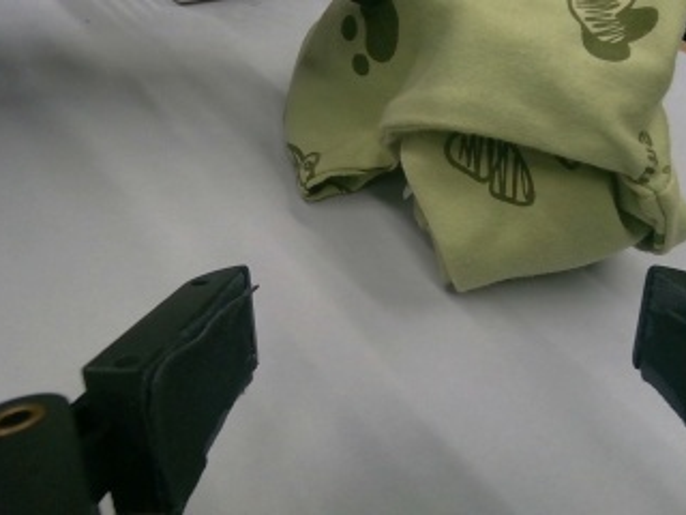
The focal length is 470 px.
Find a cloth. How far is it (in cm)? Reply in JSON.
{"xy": [511, 119], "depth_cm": 12.3}
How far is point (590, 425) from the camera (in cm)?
13.9
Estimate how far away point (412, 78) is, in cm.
14.0
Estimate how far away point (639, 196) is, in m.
0.13
